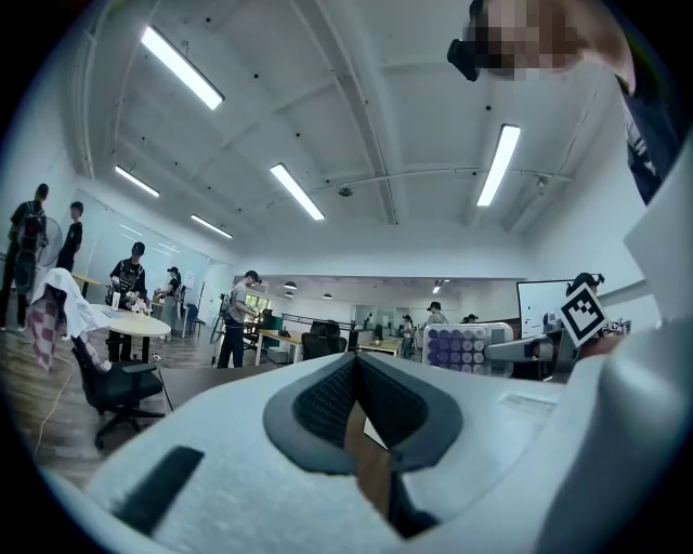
**I want to know how far the point @ (x=468, y=350) is from pixel (x=236, y=208). (in m) Format: JSON**
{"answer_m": 5.41}

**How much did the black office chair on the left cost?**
The photo can't tell me that.

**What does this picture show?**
It is a wide fisheye view past a gripper's dark jaws into a bright workroom where several people are standing among tables and chairs.

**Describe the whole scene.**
A fisheye camera looks over a pale gripper with dark, textured jaws into a large room with white walls and long ceiling lights. Several people stand around the room, some near tables, and a black office chair with cloth draped over it is on the left. On the right there is a black-and-white square marker, and a person whose face is blurred out leans in at the top corner.

**What distance separates pixel (x=289, y=361) from the camera, in m? Format: JSON**
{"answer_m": 3.29}

**How far back from the lens is pixel (x=351, y=307), in m? Format: JSON**
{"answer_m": 5.11}

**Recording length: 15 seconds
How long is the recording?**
15 seconds

**Need depth of the point @ (x=468, y=350) from the camera. (in m) Format: JSON**
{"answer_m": 0.21}

